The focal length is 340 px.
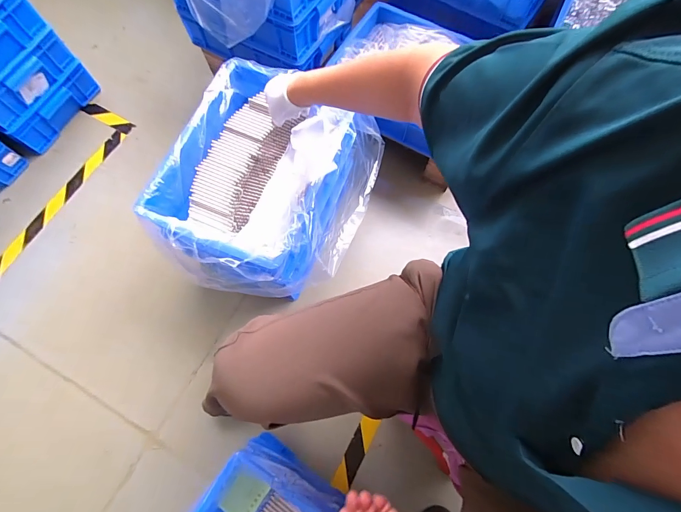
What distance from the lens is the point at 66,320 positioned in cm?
88.2

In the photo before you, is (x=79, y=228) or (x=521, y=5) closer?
(x=521, y=5)

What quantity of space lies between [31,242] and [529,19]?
1439mm

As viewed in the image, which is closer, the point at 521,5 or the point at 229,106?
the point at 229,106

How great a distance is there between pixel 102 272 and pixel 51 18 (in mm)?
1064

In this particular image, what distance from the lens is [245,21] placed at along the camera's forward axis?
736mm

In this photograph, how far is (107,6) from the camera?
1.161 metres

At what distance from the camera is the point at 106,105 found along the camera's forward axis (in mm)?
1053

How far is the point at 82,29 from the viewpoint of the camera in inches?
46.75

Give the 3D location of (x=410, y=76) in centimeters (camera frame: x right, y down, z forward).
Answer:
(7.9, -20.4, 38.0)

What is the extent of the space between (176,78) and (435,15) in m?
0.808

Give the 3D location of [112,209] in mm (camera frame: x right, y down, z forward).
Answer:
(-660, -136, 966)

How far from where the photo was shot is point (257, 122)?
72.2 centimetres

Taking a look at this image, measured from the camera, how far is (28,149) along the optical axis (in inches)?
37.86

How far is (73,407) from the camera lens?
0.822m

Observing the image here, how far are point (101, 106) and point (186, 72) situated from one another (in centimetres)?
28.5

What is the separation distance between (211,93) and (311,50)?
1.012ft

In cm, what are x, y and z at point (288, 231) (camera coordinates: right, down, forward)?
(-9.6, -4.5, 61.3)

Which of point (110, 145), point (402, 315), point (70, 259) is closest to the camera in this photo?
point (402, 315)

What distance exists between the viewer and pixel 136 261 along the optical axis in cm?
98.7

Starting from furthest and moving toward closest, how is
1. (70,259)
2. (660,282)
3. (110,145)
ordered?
(110,145), (70,259), (660,282)

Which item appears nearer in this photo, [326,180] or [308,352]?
[308,352]

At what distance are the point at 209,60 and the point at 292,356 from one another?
1.067 metres
